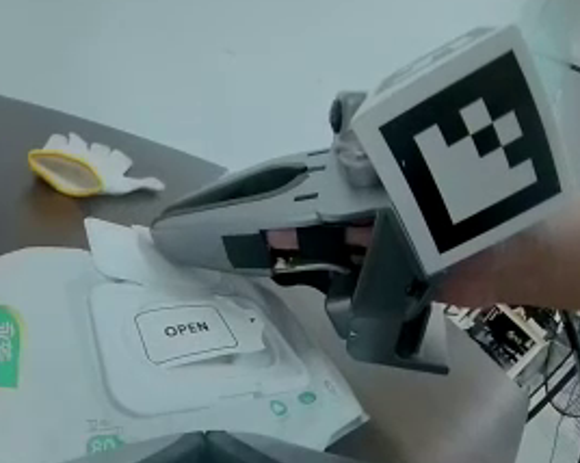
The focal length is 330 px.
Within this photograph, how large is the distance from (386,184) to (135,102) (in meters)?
0.67

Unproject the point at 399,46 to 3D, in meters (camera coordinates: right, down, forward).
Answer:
(0.367, -0.593, 1.024)

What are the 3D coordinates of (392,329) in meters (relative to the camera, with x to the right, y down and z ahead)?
(0.055, 0.050, 0.170)

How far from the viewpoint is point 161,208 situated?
1.172 ft

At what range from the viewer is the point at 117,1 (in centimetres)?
51.2

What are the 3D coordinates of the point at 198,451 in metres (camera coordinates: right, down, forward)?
(-0.026, 0.069, 0.086)

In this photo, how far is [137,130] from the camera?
65.8 cm

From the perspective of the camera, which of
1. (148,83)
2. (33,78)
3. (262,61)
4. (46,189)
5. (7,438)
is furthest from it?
(262,61)

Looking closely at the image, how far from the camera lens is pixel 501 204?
117 mm

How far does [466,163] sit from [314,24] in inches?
33.71

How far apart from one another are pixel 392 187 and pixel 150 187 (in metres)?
0.33

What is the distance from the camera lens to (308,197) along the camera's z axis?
15.5 centimetres

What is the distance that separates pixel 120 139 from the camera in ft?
1.80

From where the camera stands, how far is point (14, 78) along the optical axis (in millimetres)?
450

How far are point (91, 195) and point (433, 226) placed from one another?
0.30m

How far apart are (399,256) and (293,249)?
0.05 meters

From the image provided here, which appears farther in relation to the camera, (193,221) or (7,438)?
(193,221)

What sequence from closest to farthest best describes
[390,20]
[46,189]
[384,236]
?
[384,236]
[46,189]
[390,20]

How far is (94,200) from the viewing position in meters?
0.29

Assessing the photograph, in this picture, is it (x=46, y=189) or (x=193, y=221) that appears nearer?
(x=193, y=221)

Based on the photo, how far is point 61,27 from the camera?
469 millimetres

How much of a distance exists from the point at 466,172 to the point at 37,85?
693mm

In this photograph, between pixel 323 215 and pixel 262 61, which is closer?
pixel 323 215
